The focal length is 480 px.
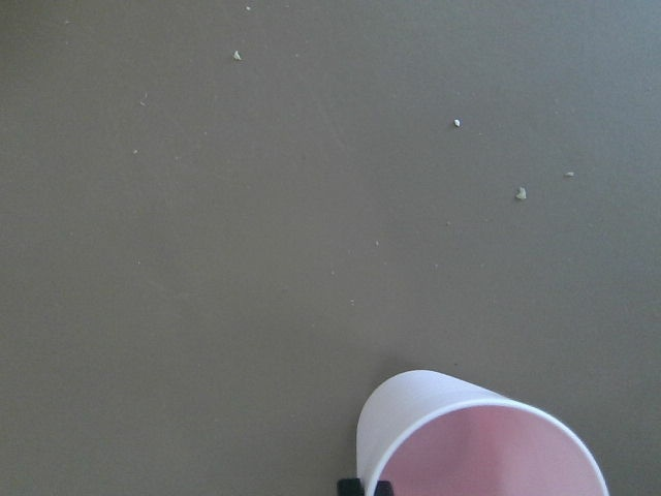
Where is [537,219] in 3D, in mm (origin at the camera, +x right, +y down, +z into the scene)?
(104, -15, 241)

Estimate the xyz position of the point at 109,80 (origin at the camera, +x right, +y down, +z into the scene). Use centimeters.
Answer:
(-10.5, -8.1, 22.8)

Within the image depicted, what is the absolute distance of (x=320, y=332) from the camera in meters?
0.227

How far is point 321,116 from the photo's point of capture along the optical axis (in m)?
0.236

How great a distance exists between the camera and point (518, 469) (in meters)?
0.214

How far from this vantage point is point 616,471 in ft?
0.768

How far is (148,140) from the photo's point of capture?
22.8 centimetres

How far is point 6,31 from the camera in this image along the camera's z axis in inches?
8.90

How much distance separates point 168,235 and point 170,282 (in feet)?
0.073

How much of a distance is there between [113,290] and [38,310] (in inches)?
1.32

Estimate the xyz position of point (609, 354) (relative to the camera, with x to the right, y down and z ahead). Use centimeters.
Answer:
(13.9, 5.2, 23.9)

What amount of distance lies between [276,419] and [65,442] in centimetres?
9.4

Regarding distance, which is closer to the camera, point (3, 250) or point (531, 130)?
point (3, 250)

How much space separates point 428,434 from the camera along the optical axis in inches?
8.76

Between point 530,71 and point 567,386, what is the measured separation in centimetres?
16.1

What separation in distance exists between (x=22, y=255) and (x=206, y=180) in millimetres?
90

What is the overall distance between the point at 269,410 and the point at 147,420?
5.5cm

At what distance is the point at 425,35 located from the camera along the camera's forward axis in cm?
24.4

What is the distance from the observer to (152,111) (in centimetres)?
22.9

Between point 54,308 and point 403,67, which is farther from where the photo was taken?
point 403,67
